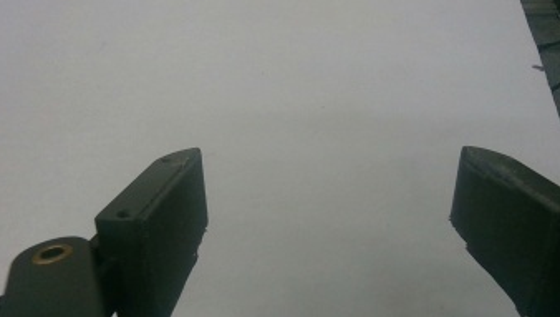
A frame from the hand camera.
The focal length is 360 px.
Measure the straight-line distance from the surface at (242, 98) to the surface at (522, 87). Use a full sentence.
distance from the surface at (242, 98) to the surface at (522, 87) is roughly 0.136 m

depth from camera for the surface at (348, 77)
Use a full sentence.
The estimated depth of the surface at (348, 77) from the camera is 0.182 m.

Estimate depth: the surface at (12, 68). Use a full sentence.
The surface at (12, 68) appears at a camera distance of 0.214 m.

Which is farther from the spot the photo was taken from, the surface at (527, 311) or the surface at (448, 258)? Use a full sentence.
For the surface at (527, 311) versus the surface at (448, 258), the deeper object is the surface at (448, 258).

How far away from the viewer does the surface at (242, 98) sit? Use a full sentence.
The distance from the camera to the surface at (242, 98) is 0.184 m.

